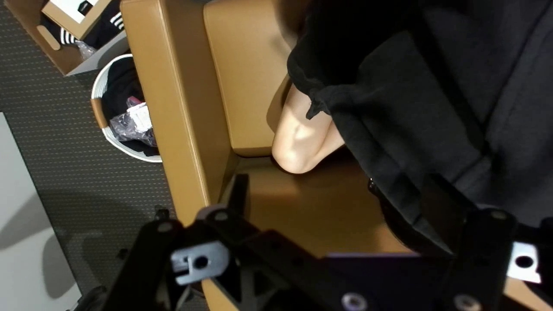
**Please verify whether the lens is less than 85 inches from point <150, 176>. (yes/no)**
Yes

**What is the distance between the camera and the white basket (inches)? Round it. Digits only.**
45

